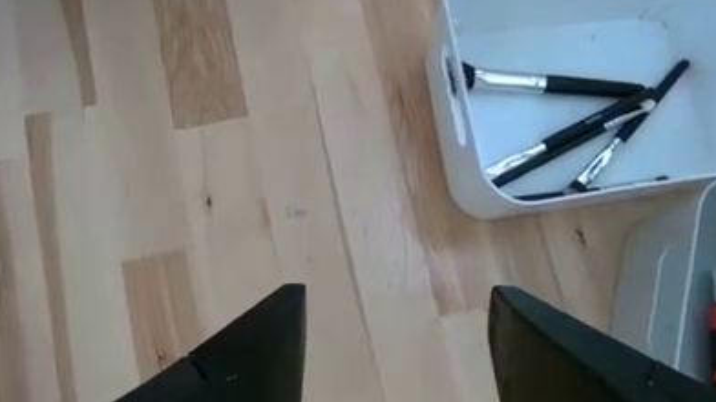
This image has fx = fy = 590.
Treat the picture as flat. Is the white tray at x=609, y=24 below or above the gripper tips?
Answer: above
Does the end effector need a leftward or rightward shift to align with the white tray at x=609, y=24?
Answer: right
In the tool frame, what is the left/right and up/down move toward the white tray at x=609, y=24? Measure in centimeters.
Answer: right by 17.0 cm, up by 3.2 cm
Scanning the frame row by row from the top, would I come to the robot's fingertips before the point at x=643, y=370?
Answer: yes
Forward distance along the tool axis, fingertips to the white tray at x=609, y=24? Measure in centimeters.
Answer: ~32.7 cm
